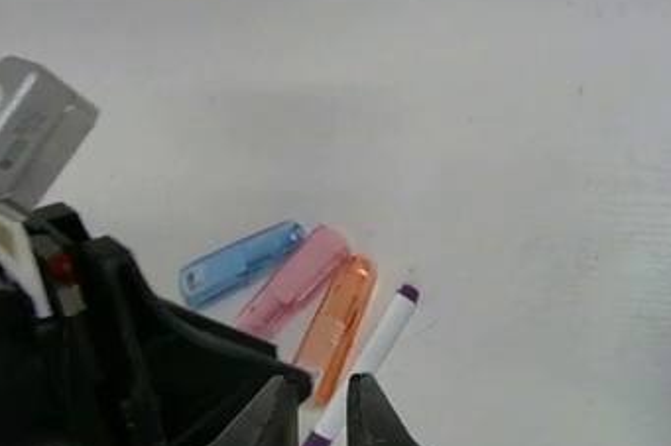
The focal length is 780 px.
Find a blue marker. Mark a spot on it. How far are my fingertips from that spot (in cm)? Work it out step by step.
Where the fingertips would meet: pixel (322, 391), depth ≈ 14.9 cm
Blue marker: pixel (213, 276), depth ≈ 46.4 cm
Ahead = object depth − fingertip depth = 46.4 − 14.9 = 31.5 cm
Right of the fingertips ≈ -7.6 cm
Down from the fingertips ≈ -2.8 cm
Total distance = √(ahead² + right² + down²) = √(31.5² + (-7.6)² + (-2.8)²) = 32.5 cm
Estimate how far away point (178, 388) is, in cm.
27.9
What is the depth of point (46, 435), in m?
0.256
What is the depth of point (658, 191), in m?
0.382
